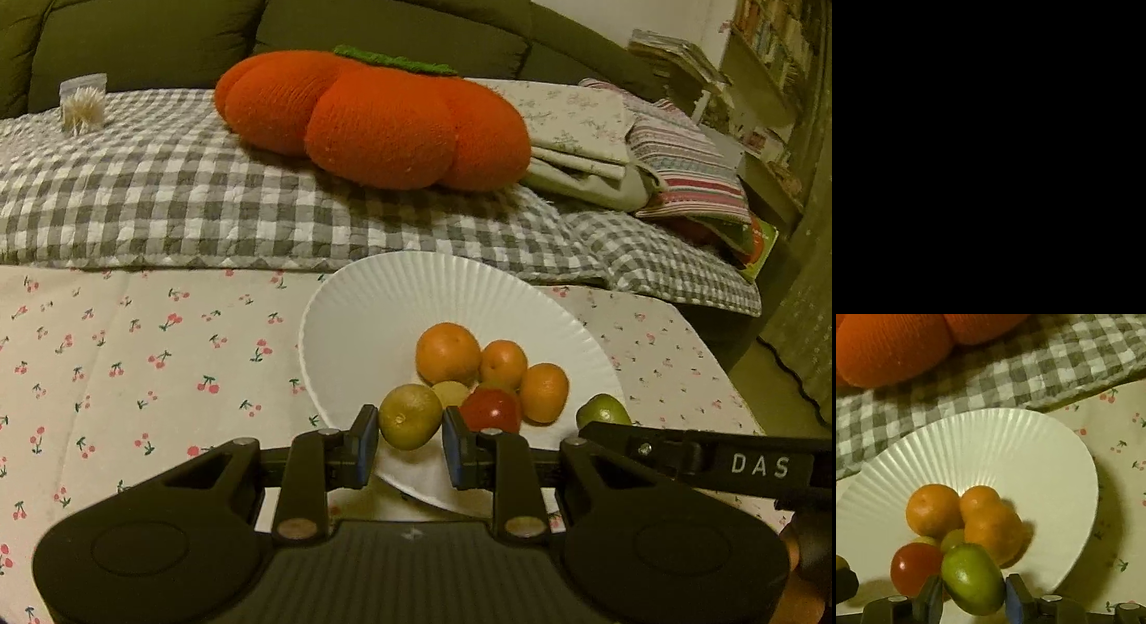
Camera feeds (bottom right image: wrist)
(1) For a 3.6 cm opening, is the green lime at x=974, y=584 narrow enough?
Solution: Yes.
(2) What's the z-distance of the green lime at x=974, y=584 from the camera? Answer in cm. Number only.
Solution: 13.3
